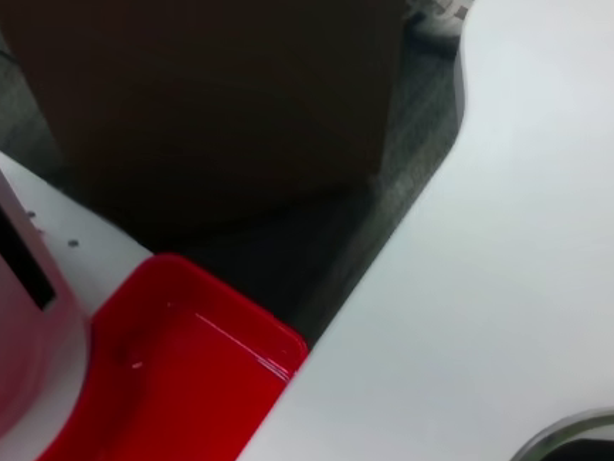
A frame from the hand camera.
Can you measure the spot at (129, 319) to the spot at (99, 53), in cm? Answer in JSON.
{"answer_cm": 24.7}
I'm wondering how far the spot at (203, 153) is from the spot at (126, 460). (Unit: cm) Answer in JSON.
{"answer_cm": 31.3}
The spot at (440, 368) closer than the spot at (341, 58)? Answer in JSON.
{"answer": true}
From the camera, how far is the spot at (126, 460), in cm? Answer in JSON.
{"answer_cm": 74.5}
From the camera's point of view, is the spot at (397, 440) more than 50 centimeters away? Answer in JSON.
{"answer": false}
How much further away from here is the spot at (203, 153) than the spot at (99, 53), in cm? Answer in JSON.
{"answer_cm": 17.1}
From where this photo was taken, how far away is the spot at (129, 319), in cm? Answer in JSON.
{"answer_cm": 79.8}
